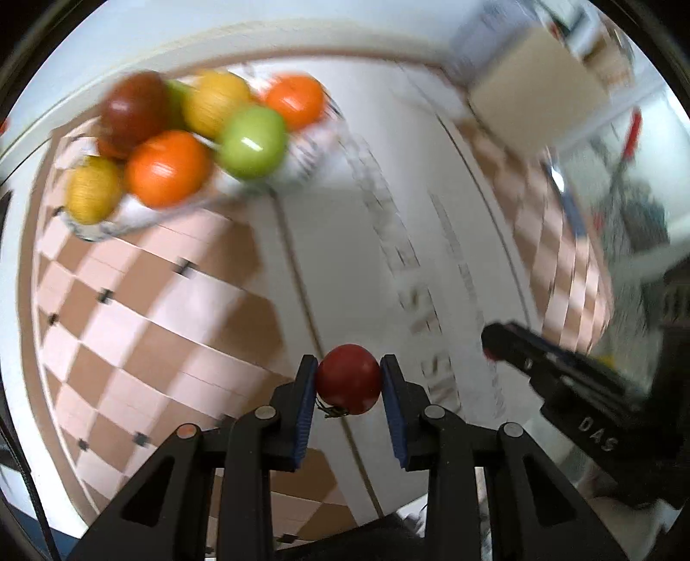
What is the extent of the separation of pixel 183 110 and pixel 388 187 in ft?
0.650

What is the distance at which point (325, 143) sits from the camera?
0.216 metres

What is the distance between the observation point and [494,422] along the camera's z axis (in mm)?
221

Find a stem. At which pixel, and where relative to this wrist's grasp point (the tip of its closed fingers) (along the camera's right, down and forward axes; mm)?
(334, 412), offset (-5, 17, -24)

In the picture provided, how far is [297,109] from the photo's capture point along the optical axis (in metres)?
0.177

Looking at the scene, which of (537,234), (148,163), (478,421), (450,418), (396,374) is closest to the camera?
(450,418)

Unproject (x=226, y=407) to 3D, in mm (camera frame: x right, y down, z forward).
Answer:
(-87, 83, 165)

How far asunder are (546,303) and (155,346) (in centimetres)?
42.1

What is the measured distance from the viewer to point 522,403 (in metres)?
0.235

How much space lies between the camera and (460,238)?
24.7cm

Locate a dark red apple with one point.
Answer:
(134, 108)

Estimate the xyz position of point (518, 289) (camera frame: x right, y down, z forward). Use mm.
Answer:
(198, -4, 260)

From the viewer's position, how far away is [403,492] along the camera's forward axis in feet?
0.604

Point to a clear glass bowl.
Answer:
(302, 162)

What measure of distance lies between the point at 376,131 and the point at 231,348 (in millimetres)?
253

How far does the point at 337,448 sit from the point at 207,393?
106 mm

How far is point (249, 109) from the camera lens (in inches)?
5.71

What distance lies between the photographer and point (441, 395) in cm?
21.0

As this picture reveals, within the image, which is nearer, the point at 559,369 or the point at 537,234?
the point at 559,369

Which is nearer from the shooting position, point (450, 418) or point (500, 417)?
point (450, 418)

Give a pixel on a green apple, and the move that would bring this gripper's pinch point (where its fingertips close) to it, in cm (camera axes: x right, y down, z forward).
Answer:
(252, 143), offset (-6.2, -13.4, 1.6)
